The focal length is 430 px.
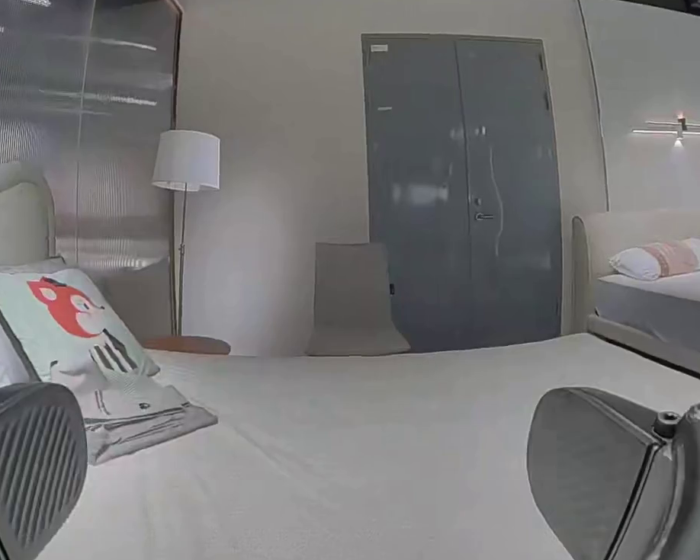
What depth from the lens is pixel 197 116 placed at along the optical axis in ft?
9.23

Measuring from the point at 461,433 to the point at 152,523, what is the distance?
59.8 centimetres

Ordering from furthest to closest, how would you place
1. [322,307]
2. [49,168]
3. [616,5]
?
[616,5]
[322,307]
[49,168]

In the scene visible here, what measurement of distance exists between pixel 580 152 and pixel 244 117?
2.56m

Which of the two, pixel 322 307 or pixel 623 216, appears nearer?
pixel 322 307

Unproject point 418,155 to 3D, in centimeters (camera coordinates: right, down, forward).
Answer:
(48.7, -86.0, 292.3)

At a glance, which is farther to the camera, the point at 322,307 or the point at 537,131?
the point at 537,131

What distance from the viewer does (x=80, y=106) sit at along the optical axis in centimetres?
159.8

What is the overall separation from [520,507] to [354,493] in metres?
0.26

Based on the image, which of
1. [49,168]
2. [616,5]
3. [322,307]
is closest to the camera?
[49,168]

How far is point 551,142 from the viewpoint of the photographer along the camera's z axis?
294.7 cm

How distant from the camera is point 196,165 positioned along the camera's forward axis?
2119 mm

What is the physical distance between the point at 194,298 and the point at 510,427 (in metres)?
2.51

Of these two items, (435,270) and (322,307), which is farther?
(435,270)

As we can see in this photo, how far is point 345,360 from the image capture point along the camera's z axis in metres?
1.40

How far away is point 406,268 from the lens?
118.67 inches

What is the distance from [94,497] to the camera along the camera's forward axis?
573 millimetres

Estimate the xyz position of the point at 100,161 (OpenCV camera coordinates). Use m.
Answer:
(-1.230, -0.540, 1.840)

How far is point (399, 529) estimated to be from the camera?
567mm

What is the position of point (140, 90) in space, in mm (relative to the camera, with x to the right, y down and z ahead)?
(-1270, -1110, 2232)

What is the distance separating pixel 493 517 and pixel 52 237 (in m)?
1.62

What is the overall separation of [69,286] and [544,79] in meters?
3.32

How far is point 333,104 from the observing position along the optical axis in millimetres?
2850
